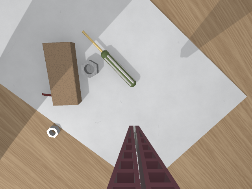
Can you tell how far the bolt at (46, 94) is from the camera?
26.5 cm
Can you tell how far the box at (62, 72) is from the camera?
23.7 cm
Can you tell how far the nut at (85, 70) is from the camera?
24.9 cm
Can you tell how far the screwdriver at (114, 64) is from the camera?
24.0 cm
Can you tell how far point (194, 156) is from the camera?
29.8 cm
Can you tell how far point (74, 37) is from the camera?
24.4 cm
